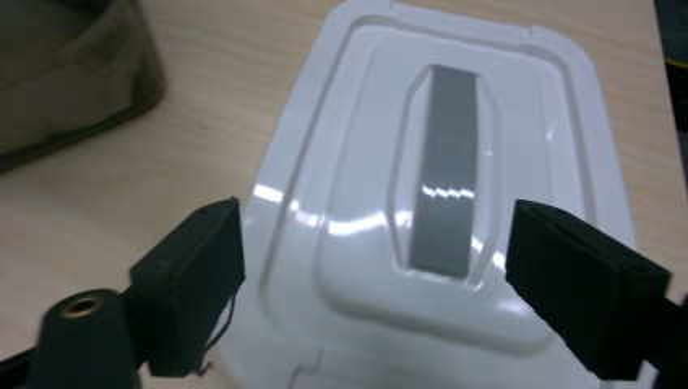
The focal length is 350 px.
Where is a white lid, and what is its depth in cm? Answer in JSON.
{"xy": [380, 305], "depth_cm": 14.0}
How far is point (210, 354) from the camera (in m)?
0.133
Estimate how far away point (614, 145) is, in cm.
19.3
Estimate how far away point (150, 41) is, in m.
0.180
